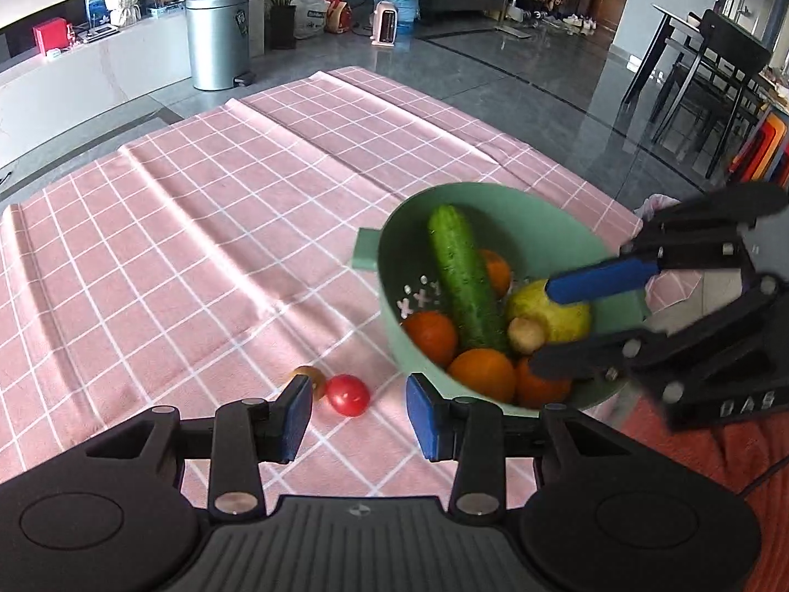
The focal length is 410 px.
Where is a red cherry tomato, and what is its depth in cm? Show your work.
Position in the image: (348, 394)
Edge pixels: (326, 395), (369, 395)
Size in the image = 369 - 326 = 43 px
Real size ≈ 2.8 cm
Distance = focal length · real size / size in the image = 410 · 2.8 / 43 = 26.7 cm
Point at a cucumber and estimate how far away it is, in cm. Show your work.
Position in the image: (461, 264)
Edge pixels: (443, 286), (487, 273)
Size in the image = √((487 - 443)² + (286 - 273)²) = 46 px
Real size ≈ 3.3 cm
Distance = focal length · real size / size in the image = 410 · 3.3 / 46 = 29.4 cm
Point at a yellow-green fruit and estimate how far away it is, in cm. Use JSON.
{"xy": [565, 324], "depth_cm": 26.5}
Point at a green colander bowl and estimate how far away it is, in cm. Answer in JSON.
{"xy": [541, 242], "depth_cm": 32.7}
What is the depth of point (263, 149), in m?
0.460
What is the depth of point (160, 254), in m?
0.342
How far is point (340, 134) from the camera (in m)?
0.494
